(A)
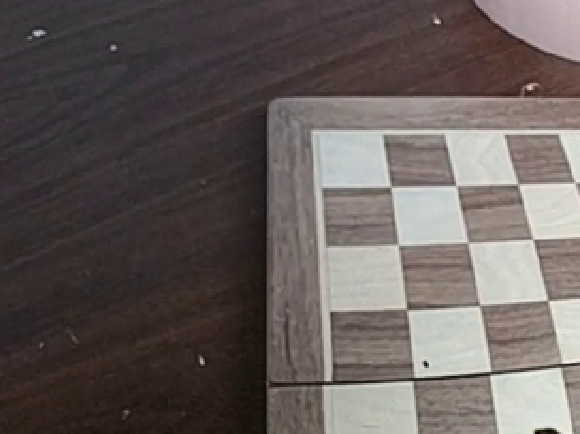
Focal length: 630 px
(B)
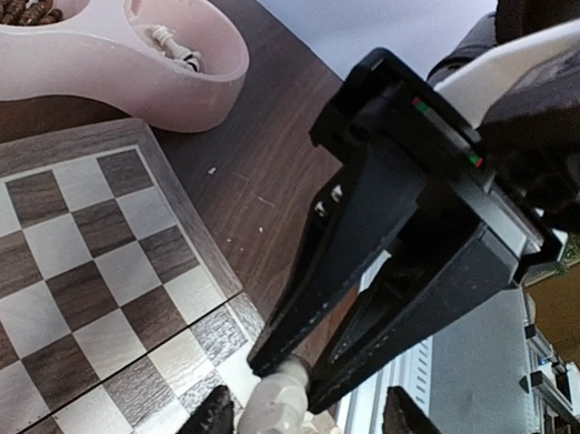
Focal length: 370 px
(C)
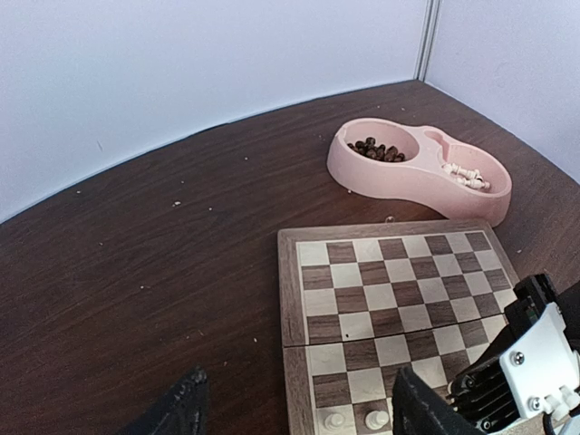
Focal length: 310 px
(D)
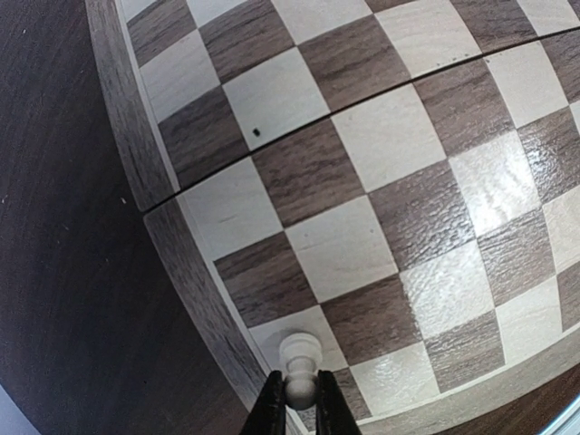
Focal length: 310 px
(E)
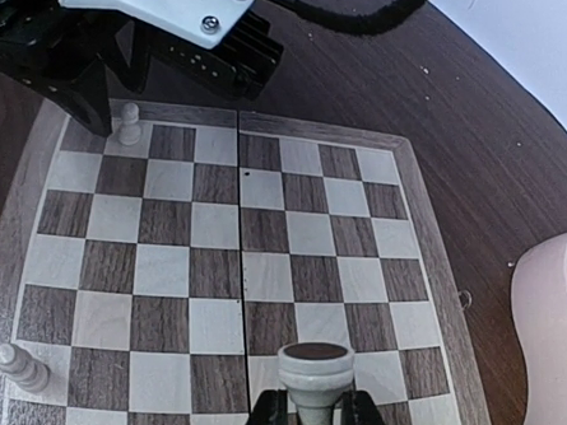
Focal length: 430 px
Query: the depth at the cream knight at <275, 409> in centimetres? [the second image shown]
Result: 8.8 cm
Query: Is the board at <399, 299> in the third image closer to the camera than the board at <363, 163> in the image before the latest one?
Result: no
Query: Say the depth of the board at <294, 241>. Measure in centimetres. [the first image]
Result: 26.4 cm
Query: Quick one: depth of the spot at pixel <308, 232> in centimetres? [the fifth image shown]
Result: 26.6 cm
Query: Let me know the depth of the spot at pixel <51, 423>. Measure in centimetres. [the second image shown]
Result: 12.9 cm
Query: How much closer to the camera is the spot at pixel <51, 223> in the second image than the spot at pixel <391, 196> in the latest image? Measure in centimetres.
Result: 12.7 cm
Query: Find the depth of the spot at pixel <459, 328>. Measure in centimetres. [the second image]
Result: 46.3 cm
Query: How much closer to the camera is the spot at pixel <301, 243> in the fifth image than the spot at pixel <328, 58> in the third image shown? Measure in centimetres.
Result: 37.3 cm
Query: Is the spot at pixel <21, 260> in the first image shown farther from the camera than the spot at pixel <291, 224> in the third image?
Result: no
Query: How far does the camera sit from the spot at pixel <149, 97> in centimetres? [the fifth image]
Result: 32.7 cm
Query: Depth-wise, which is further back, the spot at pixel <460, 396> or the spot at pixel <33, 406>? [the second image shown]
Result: the spot at pixel <460, 396>
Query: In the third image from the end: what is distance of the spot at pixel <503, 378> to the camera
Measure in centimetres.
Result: 10.9 cm
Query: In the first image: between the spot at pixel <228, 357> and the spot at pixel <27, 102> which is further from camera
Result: the spot at pixel <27, 102>
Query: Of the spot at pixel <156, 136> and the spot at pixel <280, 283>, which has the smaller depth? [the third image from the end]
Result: the spot at pixel <280, 283>
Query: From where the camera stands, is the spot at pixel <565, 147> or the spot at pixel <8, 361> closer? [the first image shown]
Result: the spot at pixel <8, 361>
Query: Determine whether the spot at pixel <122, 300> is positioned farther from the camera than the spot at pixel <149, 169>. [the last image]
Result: no
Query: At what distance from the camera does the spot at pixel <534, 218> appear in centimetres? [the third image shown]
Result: 41.0 cm
